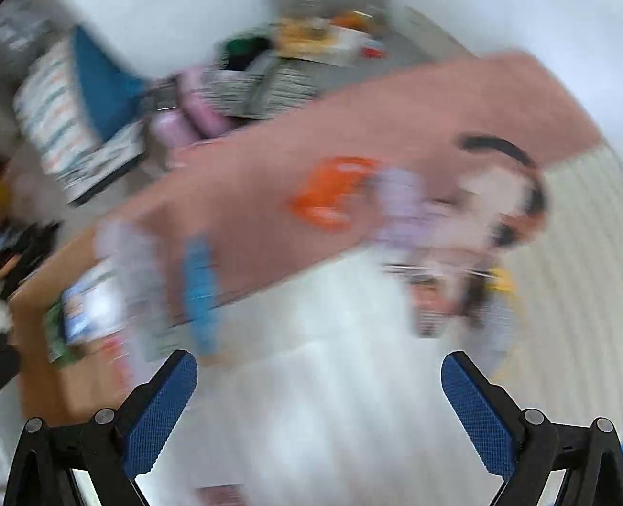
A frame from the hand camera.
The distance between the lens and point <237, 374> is 33 cm.
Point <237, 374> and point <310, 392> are 9 cm apart.
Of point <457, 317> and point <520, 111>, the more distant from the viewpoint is point <520, 111>.
